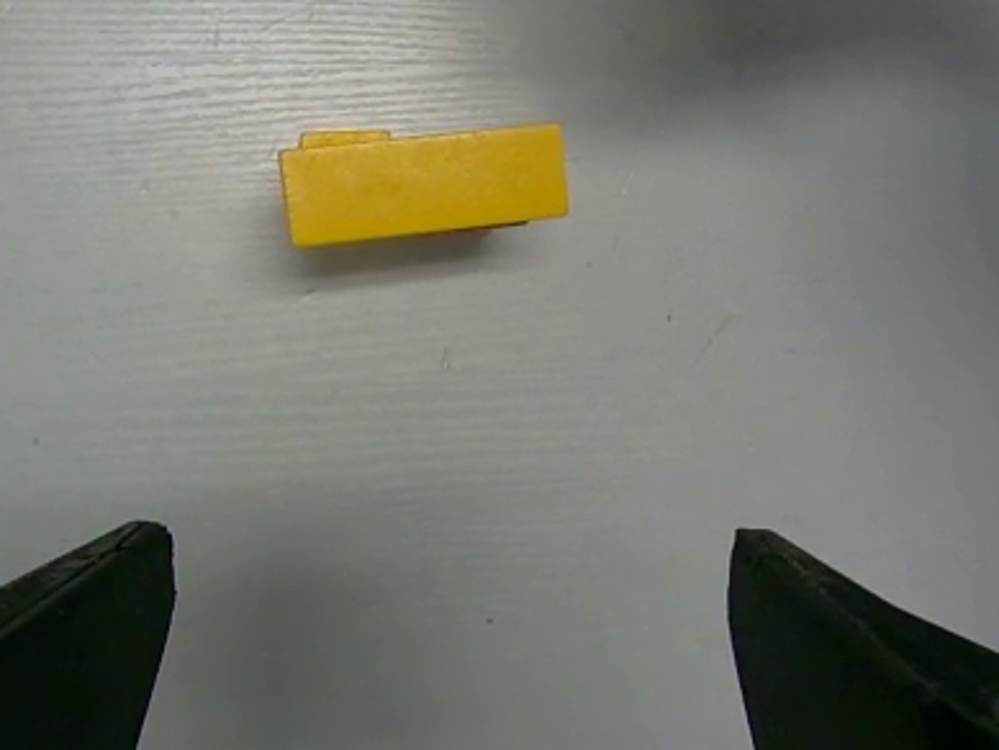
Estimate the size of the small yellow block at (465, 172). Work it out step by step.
Actual size ≈ 7.4 cm
Opposite edges: (285, 192), (564, 162)
Apparent size = sqrt((564 - 285)^2 + (192 - 162)^2) = 281 px
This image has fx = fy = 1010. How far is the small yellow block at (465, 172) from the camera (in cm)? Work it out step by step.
Depth = focal length * actual size / apparent size = 1010 * 7.4 / 281 = 26.6 cm
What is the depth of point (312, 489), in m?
0.34
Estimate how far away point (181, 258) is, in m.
0.32
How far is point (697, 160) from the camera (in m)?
0.34
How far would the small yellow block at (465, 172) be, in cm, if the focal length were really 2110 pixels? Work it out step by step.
Depth = focal length * actual size / apparent size = 2110 * 7.4 / 281 = 55.6 cm
